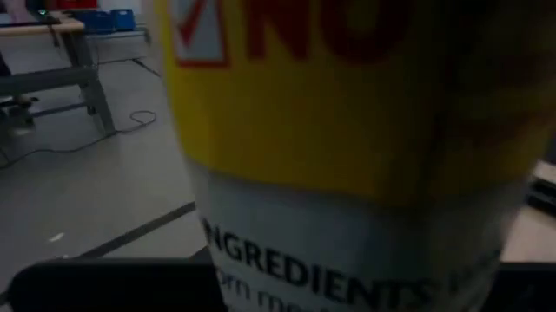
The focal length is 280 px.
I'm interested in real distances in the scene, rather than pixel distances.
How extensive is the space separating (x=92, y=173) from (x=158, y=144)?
1.720ft

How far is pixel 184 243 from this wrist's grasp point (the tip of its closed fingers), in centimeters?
148.0

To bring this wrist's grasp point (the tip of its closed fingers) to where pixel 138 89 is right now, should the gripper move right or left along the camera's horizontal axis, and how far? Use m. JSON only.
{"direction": "left", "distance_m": 1.641}

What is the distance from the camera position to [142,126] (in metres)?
2.514

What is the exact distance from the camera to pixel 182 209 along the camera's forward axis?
1654 millimetres

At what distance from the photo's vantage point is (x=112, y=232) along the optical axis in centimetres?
148.2

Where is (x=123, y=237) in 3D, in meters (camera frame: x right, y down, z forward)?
(-0.813, 0.415, 1.454)

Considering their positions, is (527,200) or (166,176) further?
(166,176)

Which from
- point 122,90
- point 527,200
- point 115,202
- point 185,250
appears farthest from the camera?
point 122,90

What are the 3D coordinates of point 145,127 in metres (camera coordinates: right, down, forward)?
(-1.193, -0.272, 2.489)

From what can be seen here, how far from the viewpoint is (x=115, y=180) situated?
1.848m

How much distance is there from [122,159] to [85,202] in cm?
48.1

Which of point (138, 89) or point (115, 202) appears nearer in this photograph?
point (115, 202)

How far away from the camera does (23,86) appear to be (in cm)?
200.9

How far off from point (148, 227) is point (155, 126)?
1258 mm

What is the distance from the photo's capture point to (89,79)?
2.299 metres

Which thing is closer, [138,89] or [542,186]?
[542,186]

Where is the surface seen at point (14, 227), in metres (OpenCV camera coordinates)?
(-1.398, 0.365, 1.467)

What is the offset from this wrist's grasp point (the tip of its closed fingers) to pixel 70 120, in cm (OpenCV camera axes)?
(-188.1, -36.3, 238.2)

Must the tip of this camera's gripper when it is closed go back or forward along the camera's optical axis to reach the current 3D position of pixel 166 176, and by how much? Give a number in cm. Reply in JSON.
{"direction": "forward", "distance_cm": 180.9}

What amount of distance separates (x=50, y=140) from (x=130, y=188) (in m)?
0.998

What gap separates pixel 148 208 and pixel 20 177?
946mm

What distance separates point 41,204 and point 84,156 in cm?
52.2

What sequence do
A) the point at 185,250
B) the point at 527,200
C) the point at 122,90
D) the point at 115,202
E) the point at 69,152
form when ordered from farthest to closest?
the point at 122,90 > the point at 69,152 > the point at 115,202 > the point at 185,250 > the point at 527,200

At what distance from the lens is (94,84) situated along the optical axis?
233.5cm

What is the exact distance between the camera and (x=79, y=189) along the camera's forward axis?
5.752 feet

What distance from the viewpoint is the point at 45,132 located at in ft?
7.534
